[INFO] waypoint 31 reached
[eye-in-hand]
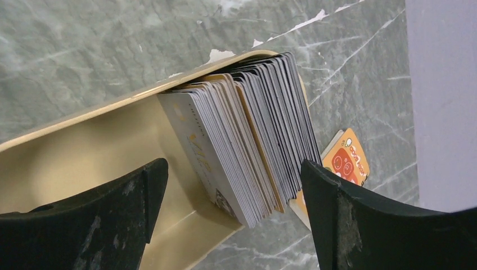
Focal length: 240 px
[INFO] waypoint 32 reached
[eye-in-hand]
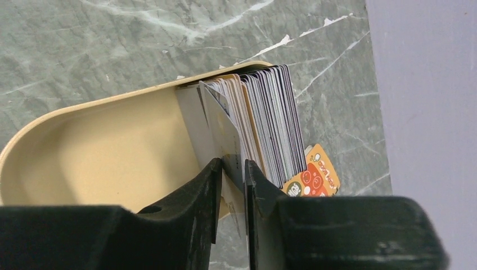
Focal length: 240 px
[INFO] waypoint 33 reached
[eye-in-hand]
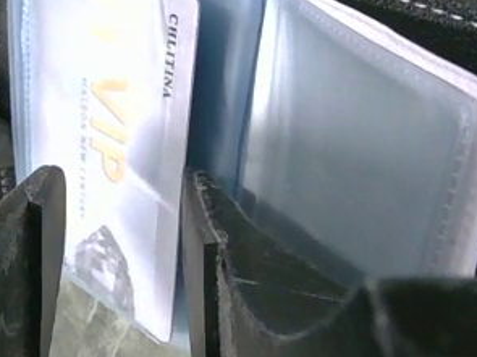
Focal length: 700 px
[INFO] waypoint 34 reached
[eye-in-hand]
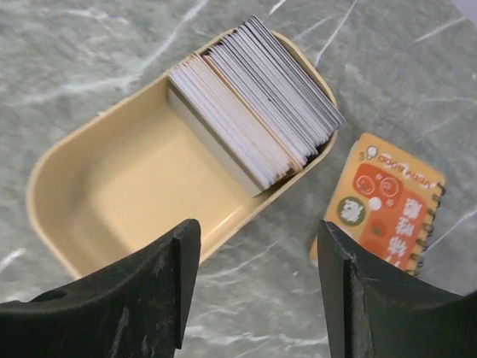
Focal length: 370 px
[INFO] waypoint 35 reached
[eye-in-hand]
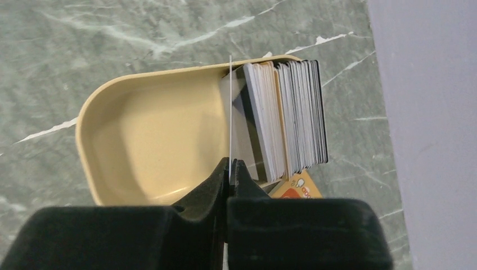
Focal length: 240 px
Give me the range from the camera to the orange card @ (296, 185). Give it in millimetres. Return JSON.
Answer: {"value_mm": 260}
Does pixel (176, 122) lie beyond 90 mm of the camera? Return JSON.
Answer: {"value": true}
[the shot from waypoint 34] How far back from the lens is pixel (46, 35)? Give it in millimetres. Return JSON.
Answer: {"value_mm": 265}
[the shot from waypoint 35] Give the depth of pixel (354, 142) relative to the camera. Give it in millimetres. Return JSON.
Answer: {"value_mm": 311}
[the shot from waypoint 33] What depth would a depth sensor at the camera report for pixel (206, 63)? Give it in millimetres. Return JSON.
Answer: {"value_mm": 140}
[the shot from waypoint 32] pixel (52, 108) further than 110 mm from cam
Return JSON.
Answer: {"value": true}
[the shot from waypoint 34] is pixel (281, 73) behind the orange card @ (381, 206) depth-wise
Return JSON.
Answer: {"value": false}
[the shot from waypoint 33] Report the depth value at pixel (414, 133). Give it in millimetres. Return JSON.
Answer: {"value_mm": 113}
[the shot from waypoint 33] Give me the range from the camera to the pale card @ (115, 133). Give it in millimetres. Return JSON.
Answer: {"value_mm": 159}
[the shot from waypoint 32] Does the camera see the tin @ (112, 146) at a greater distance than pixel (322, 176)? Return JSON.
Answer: {"value": false}
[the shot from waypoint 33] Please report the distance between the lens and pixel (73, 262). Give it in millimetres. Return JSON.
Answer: {"value_mm": 187}
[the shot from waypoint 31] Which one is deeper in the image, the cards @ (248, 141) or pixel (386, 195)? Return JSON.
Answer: {"value": "pixel (386, 195)"}
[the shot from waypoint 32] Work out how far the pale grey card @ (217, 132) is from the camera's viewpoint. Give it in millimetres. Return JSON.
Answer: {"value_mm": 142}
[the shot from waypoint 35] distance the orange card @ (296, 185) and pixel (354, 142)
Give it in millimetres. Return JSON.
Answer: {"value_mm": 109}
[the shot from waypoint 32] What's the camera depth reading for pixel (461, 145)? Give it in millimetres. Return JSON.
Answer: {"value_mm": 326}
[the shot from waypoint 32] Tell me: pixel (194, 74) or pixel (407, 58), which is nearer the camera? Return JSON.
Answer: {"value": "pixel (194, 74)"}
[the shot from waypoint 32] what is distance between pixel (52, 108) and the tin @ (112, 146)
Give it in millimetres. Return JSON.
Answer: {"value_mm": 41}
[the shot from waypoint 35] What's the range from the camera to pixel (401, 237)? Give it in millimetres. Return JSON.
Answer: {"value_mm": 380}
